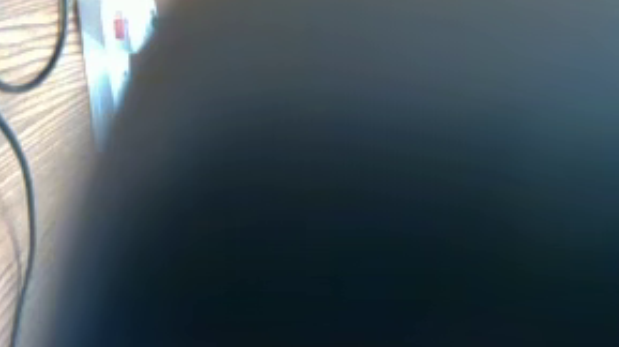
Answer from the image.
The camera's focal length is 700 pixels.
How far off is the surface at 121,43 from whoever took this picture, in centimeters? 61.7 centimeters
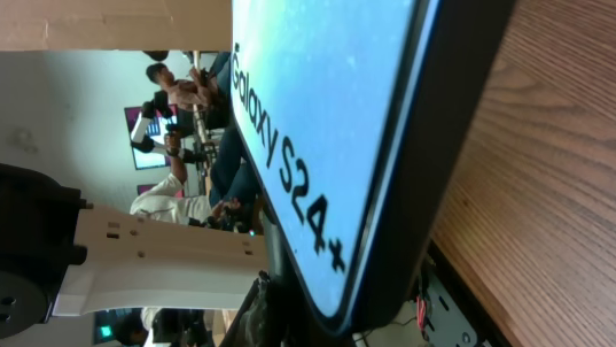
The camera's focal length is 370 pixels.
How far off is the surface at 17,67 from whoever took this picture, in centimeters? 336.5 centimeters
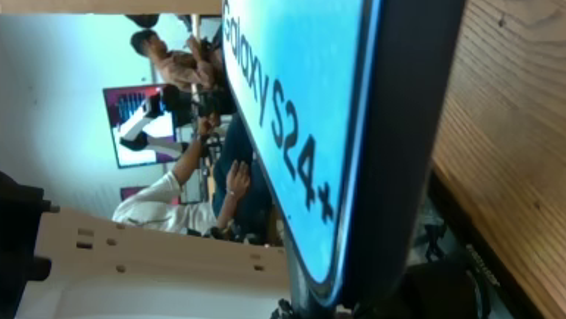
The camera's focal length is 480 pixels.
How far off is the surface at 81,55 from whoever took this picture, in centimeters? 357.6 centimeters
